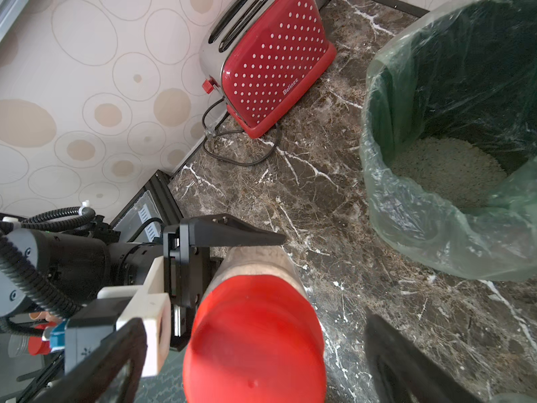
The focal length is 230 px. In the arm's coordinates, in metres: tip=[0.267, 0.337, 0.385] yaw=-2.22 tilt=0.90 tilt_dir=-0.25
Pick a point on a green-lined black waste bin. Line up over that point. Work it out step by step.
Green-lined black waste bin: at (422, 226)
Spot straight below the gripper: (257, 328)
Error right in the picture ~ 0.093 m
Error up in the picture ~ 0.062 m
Picture right, in the arm's axes = (cos(yaw), sin(yaw)) = (cos(-2.22), sin(-2.22)) = (-0.605, -0.797)
Picture up, in the arm's axes = (-sin(yaw), cos(yaw)) = (0.797, -0.605)
Move = error right * picture right + error up * picture up = 0.093 * (-0.605, -0.797) + 0.062 * (0.797, -0.605) = (-0.007, -0.112) m
Goal = tip + move = (0.267, 0.337) + (-0.007, -0.112) = (0.260, 0.225) m
Distance to move = sqrt((-0.007)**2 + (-0.112)**2) = 0.112 m
Lined up before moving (within 0.02 m)? 0.112 >= 0.02, so no
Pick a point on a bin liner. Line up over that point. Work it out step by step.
Bin liner: at (456, 244)
Spot straight below the gripper: (257, 328)
Error right in the picture ~ 0.110 m
Error up in the picture ~ 0.046 m
Picture right, in the arm's axes = (cos(yaw), sin(yaw)) = (cos(-2.22), sin(-2.22)) = (-0.605, -0.797)
Picture up, in the arm's axes = (-sin(yaw), cos(yaw)) = (0.797, -0.605)
Move = error right * picture right + error up * picture up = 0.110 * (-0.605, -0.797) + 0.046 * (0.797, -0.605) = (-0.030, -0.116) m
Goal = tip + move = (0.267, 0.337) + (-0.030, -0.116) = (0.237, 0.221) m
Distance to move = sqrt((-0.030)**2 + (-0.116)**2) = 0.120 m
Lined up before moving (within 0.02 m)? 0.120 >= 0.02, so no
